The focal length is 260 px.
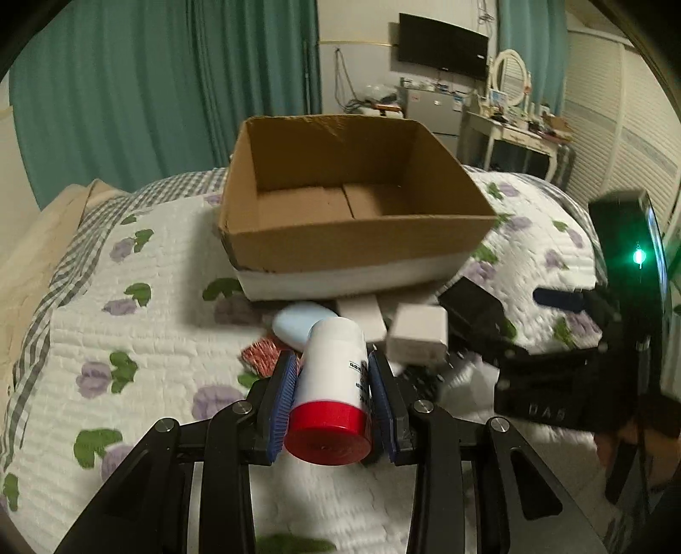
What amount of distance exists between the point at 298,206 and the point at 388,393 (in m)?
0.275

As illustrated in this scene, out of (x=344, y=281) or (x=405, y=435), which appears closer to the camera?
(x=405, y=435)

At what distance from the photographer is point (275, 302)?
24.0cm

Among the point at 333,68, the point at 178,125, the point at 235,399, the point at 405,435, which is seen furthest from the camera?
the point at 333,68

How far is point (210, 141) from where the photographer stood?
167.9 centimetres

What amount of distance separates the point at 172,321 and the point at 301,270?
0.139 meters

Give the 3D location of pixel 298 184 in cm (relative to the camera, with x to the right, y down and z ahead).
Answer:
(-4.3, -14.1, 32.6)

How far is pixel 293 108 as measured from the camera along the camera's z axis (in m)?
1.640

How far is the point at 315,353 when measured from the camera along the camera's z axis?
113 mm

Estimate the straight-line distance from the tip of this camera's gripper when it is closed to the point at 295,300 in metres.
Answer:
0.100

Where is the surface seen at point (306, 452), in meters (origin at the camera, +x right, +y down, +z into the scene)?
(-0.010, 0.064, 0.090)

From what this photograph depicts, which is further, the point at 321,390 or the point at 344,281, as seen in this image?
the point at 344,281

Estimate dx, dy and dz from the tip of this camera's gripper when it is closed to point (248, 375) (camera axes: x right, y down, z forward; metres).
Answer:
(-0.062, 0.029, 0.056)

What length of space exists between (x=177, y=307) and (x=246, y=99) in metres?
2.036

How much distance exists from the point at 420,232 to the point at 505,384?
116 mm

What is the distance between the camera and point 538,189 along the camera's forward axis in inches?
14.48

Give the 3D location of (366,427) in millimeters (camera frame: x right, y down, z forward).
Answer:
(13, 50, 87)

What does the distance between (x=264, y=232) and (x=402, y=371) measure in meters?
0.153

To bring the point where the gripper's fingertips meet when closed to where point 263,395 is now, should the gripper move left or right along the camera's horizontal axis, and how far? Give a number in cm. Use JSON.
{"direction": "left", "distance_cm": 2.3}

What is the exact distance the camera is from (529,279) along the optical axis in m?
0.224

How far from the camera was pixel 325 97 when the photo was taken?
154.8cm

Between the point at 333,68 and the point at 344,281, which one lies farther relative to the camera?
the point at 333,68

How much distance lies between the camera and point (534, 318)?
208mm

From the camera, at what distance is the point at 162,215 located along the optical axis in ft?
1.013

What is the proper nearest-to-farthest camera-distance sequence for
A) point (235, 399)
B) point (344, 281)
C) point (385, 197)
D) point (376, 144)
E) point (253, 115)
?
1. point (235, 399)
2. point (344, 281)
3. point (376, 144)
4. point (385, 197)
5. point (253, 115)

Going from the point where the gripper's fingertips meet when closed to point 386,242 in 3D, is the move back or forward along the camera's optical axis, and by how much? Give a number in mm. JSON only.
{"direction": "forward", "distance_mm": 45}

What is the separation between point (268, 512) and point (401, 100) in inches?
71.98
